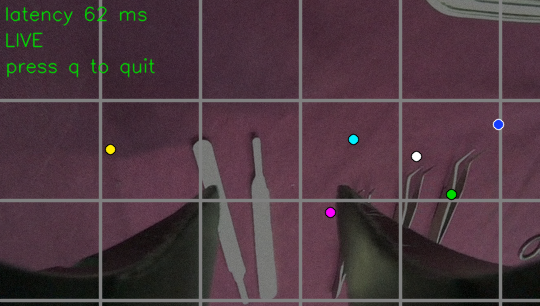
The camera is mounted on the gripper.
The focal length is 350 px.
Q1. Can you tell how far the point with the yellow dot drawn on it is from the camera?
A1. 0.157 m.

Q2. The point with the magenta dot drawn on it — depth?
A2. Approximately 0.216 m.

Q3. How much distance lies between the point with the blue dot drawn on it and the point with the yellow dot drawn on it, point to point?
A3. ~0.229 m

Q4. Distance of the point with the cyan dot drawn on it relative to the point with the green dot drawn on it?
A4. Just about 0.094 m.

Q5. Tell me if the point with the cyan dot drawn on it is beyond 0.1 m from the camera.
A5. Yep.

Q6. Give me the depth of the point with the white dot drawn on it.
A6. I'd estimate 0.213 m.

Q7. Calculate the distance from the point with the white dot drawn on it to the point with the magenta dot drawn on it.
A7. Straight line: 0.064 m.

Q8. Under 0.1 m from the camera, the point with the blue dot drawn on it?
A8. Nope.

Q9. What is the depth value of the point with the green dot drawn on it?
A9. Approximately 0.232 m.

